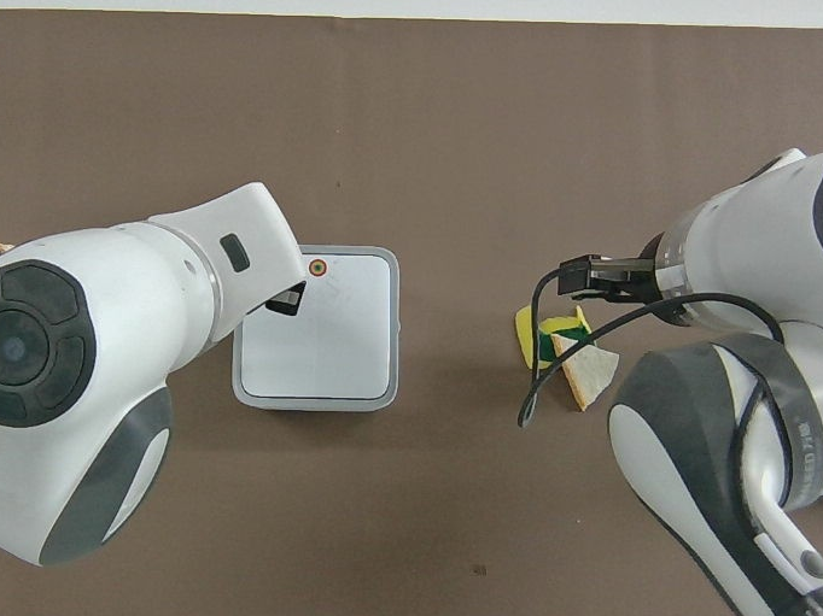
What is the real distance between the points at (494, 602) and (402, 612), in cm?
9.5
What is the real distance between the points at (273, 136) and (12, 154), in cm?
28.3
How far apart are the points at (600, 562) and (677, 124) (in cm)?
48.5
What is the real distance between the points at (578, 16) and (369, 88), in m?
0.251
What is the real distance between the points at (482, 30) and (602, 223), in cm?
25.6
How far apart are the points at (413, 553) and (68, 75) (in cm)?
64.4
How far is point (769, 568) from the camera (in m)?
0.393
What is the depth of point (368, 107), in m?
0.922
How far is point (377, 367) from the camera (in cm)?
75.6
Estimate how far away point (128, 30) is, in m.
0.927
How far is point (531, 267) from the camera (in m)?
0.893
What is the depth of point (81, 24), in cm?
92.5
